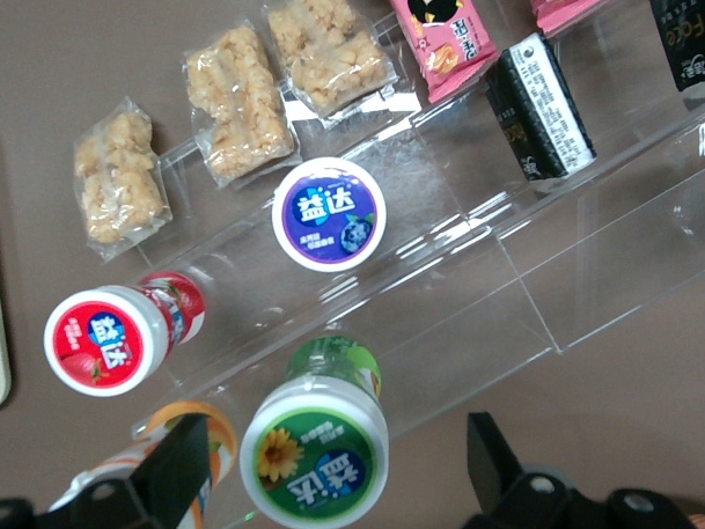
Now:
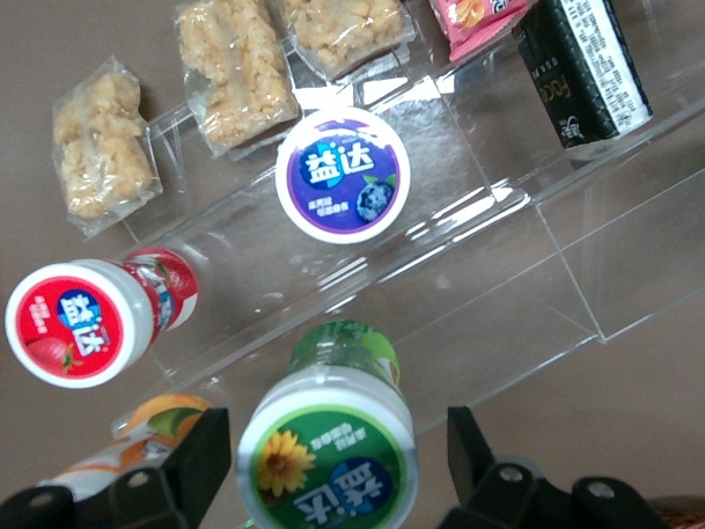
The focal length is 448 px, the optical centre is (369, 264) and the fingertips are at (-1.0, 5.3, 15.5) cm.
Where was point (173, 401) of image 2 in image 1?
[185, 407]
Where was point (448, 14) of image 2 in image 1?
[426, 61]
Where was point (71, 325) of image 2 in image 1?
[99, 343]
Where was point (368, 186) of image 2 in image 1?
[350, 224]
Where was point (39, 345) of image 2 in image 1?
[72, 359]
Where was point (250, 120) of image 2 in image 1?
[251, 156]
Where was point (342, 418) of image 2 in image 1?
[325, 418]
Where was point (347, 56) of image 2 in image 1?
[337, 97]
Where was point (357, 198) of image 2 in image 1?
[341, 233]
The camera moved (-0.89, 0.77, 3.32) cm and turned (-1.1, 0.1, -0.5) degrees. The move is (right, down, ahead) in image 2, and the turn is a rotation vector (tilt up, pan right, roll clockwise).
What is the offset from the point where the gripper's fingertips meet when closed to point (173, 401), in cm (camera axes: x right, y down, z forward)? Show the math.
Same point in image 1: (185, 407)
Lens distortion: small
With the camera's turn undone = (185, 407) rotated by (1.1, -0.1, 0.5) degrees = (184, 396)
Disparity in x = 184 - 173 = 11 px
Pixels from centre = 184 - 369 = -185 px
Depth = (focal length · move right - pixels from centre · move ahead) / disparity = (448 · (-0.89) - (-185) · 3.32) / 11 = (-398.72 - (-614.2)) / 11 = 215.48 / 11 = 19.6 cm
Right of the camera = (x - centre x) · depth / focal length = (173 - 369) · 19.6 / 448 = -8.6 cm
Down from the camera = (y - centre y) · depth / focal length = (401 - 264) · 19.6 / 448 = 6.0 cm
From the fingertips = (right, down, depth) - fingertips = (-8.6, 6.0, 19.6) - (-1.0, 5.3, 15.5) = (-7.6, 0.7, 4.1) cm
Between the fingers? no
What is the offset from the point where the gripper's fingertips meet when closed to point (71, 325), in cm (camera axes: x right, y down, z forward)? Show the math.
Same point in image 1: (99, 343)
Lens distortion: small
With the camera's turn undone = (99, 343) rotated by (1.1, -0.1, 0.5) degrees = (98, 332)
Disparity in x = 98 - 71 = 27 px
Pixels from centre = 98 - 369 = -271 px
Depth = (focal length · move right - pixels from centre · move ahead) / disparity = (448 · (-0.89) - (-271) · 3.32) / 27 = (-398.72 - (-899.72)) / 27 = 501 / 27 = 18.6 cm
Right of the camera ≈ -12.6 cm
Down from the camera ≈ 2.6 cm
From the fingertips = (right, down, depth) - fingertips = (-12.6, 2.6, 18.6) - (-1.0, 5.3, 15.5) = (-11.6, -2.7, 3.1) cm
Between the fingers? no
